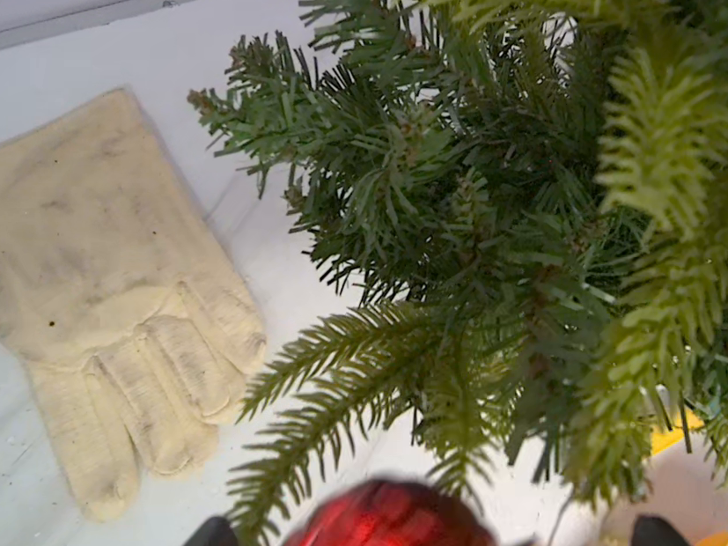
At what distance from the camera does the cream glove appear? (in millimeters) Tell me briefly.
Maybe 387 millimeters.

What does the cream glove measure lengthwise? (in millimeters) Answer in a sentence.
My estimate is 246 millimeters.

